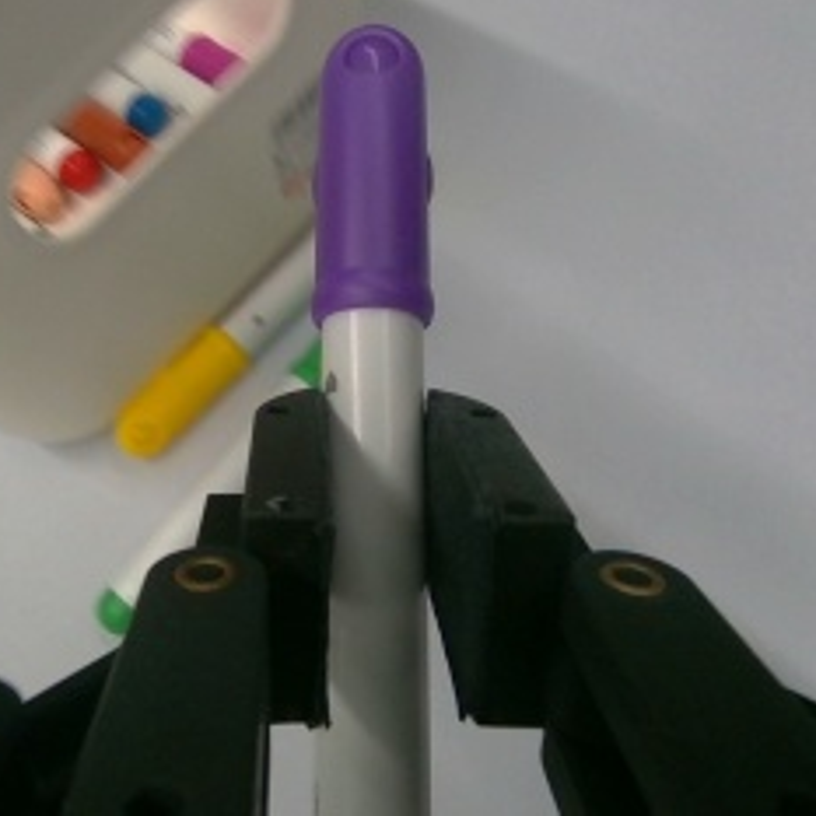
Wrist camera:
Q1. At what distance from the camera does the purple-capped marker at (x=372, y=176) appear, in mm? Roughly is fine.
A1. roughly 108 mm

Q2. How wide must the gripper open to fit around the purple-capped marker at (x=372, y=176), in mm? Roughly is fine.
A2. roughly 17 mm

